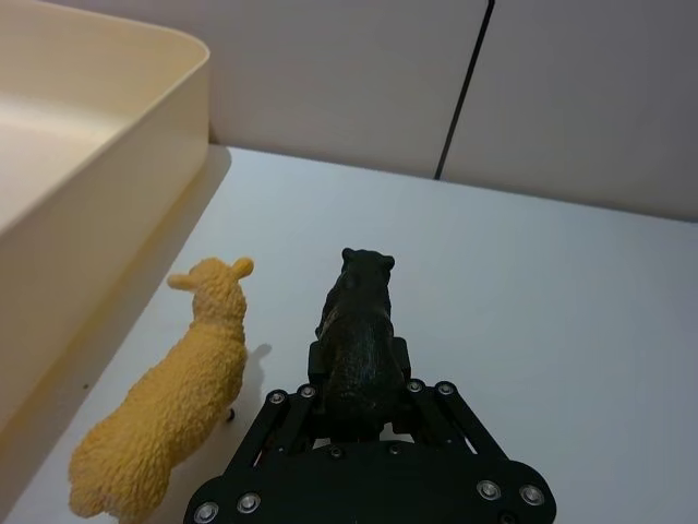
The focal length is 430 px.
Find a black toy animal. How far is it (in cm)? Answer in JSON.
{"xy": [364, 386], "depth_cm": 13.9}
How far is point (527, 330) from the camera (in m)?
0.245
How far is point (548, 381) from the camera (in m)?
0.221
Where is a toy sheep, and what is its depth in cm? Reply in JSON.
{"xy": [103, 463], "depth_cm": 11.7}
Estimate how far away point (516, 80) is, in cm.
29.3
